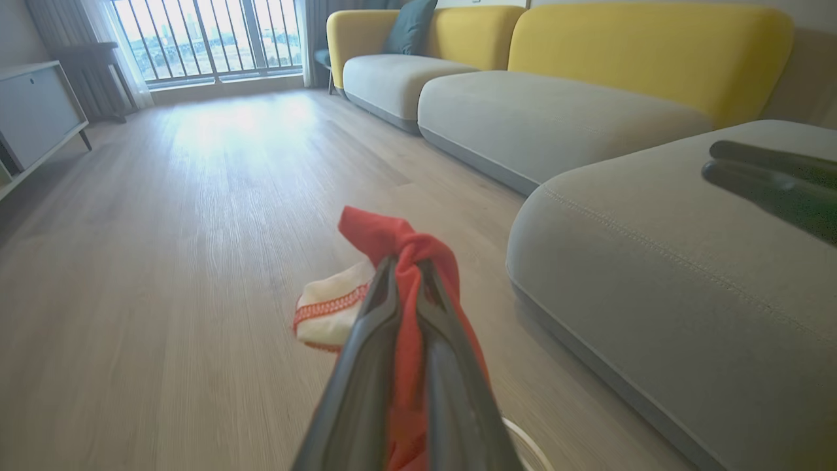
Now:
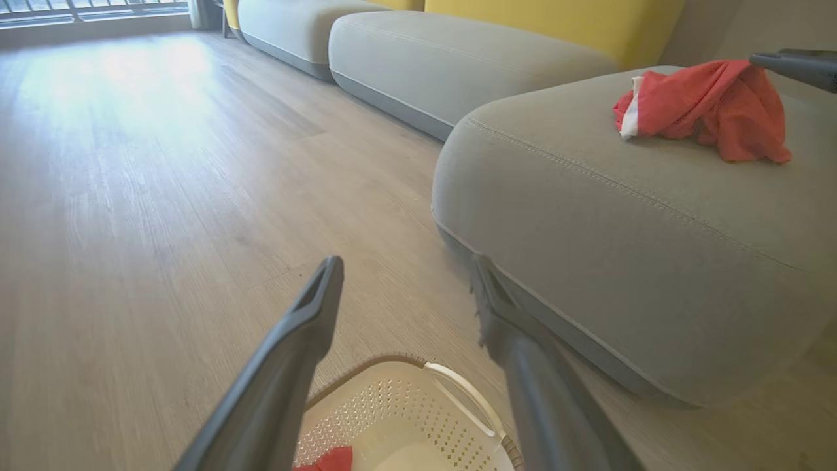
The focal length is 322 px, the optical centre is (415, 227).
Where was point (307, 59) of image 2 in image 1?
[398, 115]
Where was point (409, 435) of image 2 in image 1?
out of view
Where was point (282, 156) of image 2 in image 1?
[373, 203]
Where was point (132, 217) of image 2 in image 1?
[255, 251]
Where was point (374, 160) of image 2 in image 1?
[453, 210]
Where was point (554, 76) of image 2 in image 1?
[637, 136]
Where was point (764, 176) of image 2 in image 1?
out of view
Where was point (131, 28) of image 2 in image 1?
[258, 88]
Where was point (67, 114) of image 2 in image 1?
[209, 161]
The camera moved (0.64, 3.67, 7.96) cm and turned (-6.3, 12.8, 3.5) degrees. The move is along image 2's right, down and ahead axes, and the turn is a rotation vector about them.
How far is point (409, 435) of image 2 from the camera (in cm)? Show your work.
Same point in image 1: out of view, so can't triangulate
Depth by eye ~ 46.4 cm
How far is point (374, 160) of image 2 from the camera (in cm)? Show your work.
Same point in image 1: (453, 210)
Lens distortion: small
With the camera's turn undone = (453, 210) rotated by (6.3, -12.8, -3.5) degrees = (379, 174)
Shift in y = 174 - 160 = 14 px
Pixels from centre = 174 - 227 = -53 px
Depth = (focal length * move down - pixels from centre * move ahead) / shift = (322 * 3.67 - (-53) * 7.96) / 14 = (1181.74 - (-421.88)) / 14 = 1603.62 / 14 = 114.5 cm
